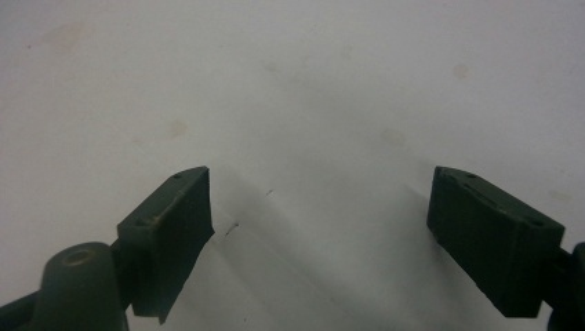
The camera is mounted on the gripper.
**Question:** The spot at <351, 55> — depth? Tell me briefly.
**Answer:** About 0.133 m.

**Question:** Is the spot at <467, 14> in front of the spot at <462, 298>, as seen from the camera? True or false?
**Answer:** false

**Question:** Depth estimate for the spot at <580, 239>, please. Tell me briefly.
**Answer:** 0.097 m.

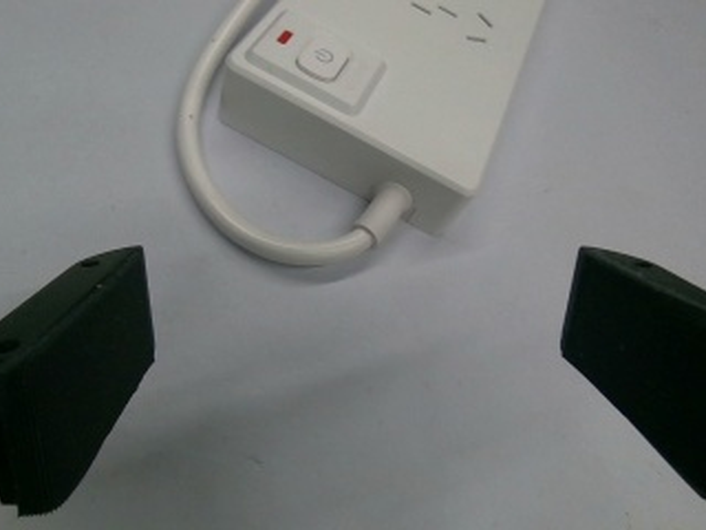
**Question:** The spot at <424, 60> — depth? Tell me briefly.
**Answer:** About 0.166 m.

**Question:** Is the spot at <221, 23> in front of the spot at <693, 80>, as seen from the camera? True or false?
**Answer:** true

**Question:** Depth estimate for the spot at <118, 506>, please. Tell me briefly.
**Answer:** 0.106 m.

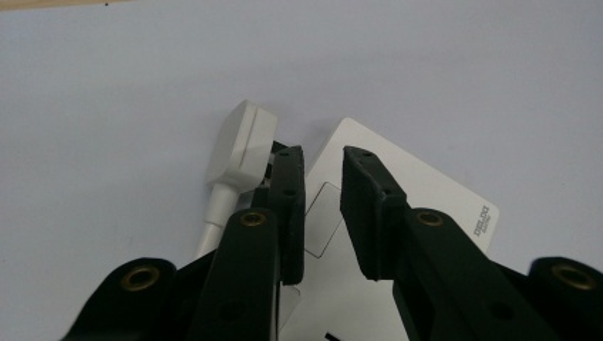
**Question:** The spot at <495, 50> — depth? Tell me briefly.
**Answer:** About 0.204 m.

**Question:** Is the spot at <93, 125> in front of the spot at <407, 105>, as seen from the camera? True or false?
**Answer:** true

**Question:** Depth estimate for the spot at <534, 205>, please. Tell me briefly.
**Answer:** 0.172 m.

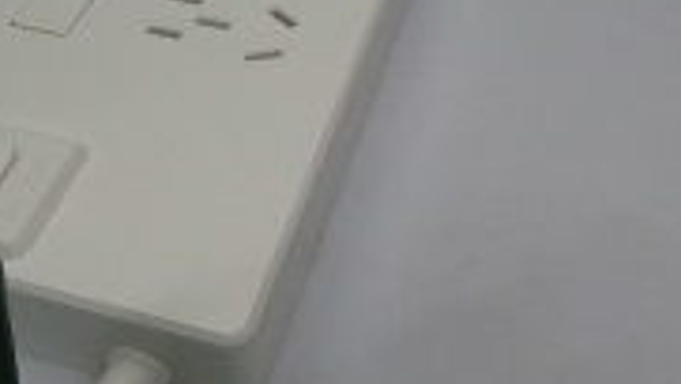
**Question:** The spot at <464, 382> — depth? Tell me briefly.
**Answer:** About 0.158 m.

**Question:** Is the spot at <434, 13> in front of the spot at <107, 250>, as seen from the camera? True or false?
**Answer:** false

**Question:** Depth estimate for the spot at <660, 175>, please. Tell me briefly.
**Answer:** 0.197 m.

